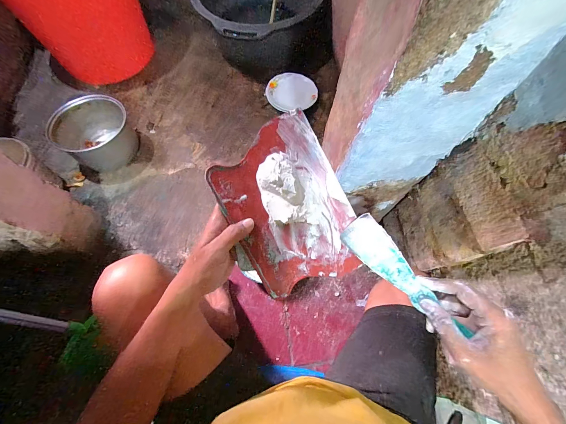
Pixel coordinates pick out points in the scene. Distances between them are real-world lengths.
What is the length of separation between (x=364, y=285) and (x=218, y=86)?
996 millimetres

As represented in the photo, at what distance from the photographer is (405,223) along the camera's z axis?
0.655m

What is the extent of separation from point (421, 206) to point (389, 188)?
78 mm

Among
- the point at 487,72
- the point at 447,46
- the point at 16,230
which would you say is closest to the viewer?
the point at 447,46

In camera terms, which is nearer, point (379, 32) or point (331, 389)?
point (379, 32)

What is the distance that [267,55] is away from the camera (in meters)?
1.165

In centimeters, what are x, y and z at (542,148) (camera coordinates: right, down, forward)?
(30.9, -7.5, 31.6)

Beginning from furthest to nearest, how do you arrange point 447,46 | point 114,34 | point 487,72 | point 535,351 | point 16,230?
point 114,34 > point 16,230 > point 535,351 > point 487,72 > point 447,46

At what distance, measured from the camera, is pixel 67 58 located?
1051 millimetres

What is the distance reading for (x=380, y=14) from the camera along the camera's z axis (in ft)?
0.973

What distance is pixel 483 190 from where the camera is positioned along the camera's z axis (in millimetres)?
405

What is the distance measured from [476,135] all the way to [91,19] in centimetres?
138.1

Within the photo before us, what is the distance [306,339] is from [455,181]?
1.809 ft

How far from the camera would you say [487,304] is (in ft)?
0.859

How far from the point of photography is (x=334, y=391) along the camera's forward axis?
0.428m

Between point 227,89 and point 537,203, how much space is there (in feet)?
3.725

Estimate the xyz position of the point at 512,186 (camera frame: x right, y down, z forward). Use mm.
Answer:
(310, -34, 359)

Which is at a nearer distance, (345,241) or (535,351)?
(345,241)

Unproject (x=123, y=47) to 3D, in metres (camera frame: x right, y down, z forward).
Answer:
(-0.699, -0.720, 1.161)

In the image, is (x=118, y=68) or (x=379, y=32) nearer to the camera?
(x=379, y=32)

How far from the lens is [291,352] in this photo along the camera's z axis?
2.409ft

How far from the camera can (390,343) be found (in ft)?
1.675

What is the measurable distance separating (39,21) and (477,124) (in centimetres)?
136.1
